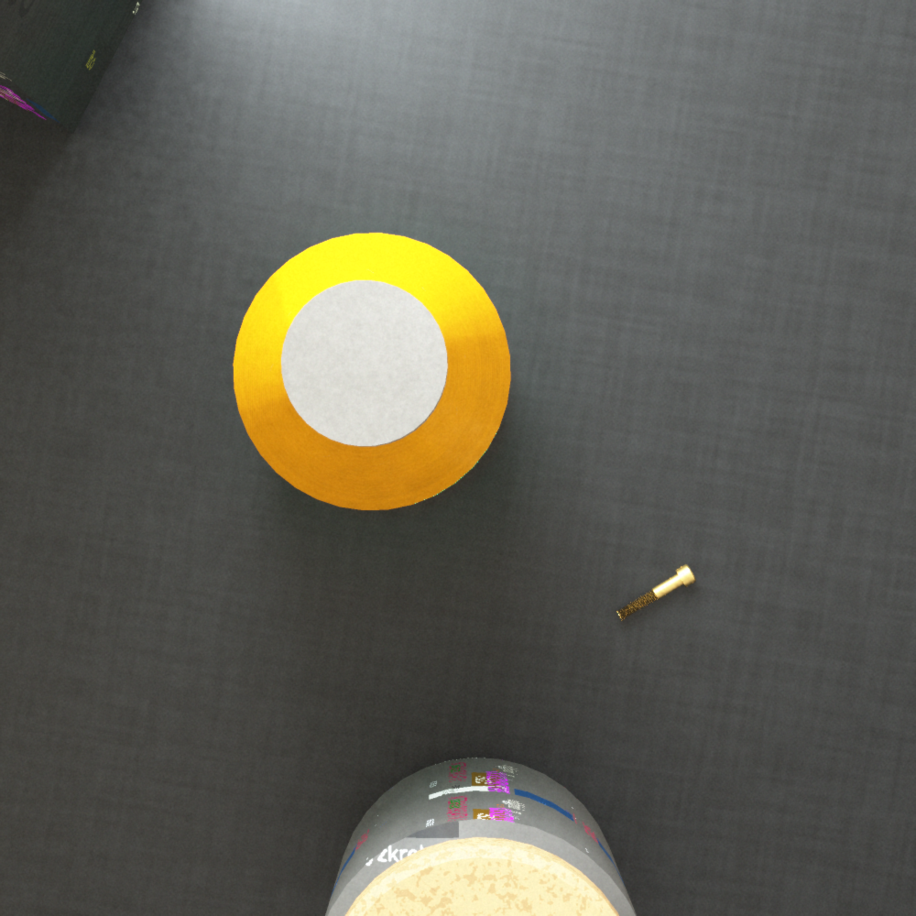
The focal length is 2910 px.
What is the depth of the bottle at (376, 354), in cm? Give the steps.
Actual span ≈ 5.4 cm
Endpoints: (328, 502), (415, 240)
Span in pixels = √((415 − 328)² + (502 − 240)²) = 276 px
Distance from the camera = focal length × actual span / span in pixels = 2910 × 5.4 / 276 = 56.9 cm
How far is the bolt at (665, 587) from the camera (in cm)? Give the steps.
Actual span ≈ 1.9 cm
Endpoints: (619, 615), (691, 572)
Span in pixels = √((691 − 619)² + (615 − 572)²) = 84 px
Distance from the camera = focal length × actual span / span in pixels = 2910 × 1.9 / 84 = 65.8 cm
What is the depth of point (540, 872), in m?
0.531
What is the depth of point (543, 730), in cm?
67.5
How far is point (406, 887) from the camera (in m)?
0.531
